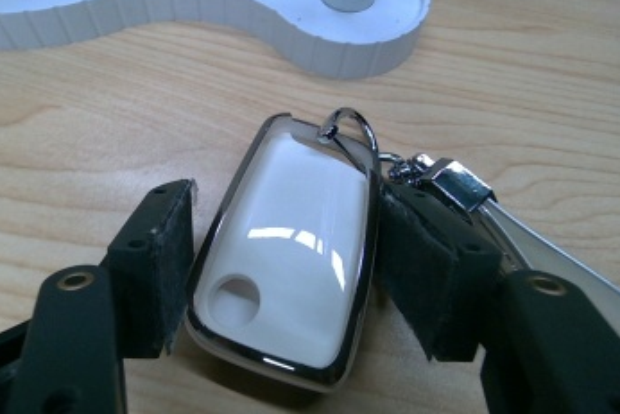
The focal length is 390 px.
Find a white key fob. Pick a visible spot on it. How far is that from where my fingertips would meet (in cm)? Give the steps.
Where the fingertips would meet: pixel (284, 221), depth ≈ 11.2 cm
White key fob: pixel (287, 253), depth ≈ 9.6 cm
Ahead = object depth - fingertip depth = 9.6 - 11.2 = -1.6 cm
Right of the fingertips ≈ -0.1 cm
Down from the fingertips ≈ 0.7 cm
Distance = √(ahead² + right² + down²) = √((-1.6)² + (-0.1)² + 0.7²) = 1.7 cm
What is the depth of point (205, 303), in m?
0.09
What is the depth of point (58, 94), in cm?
13.5
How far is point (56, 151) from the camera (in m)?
0.12
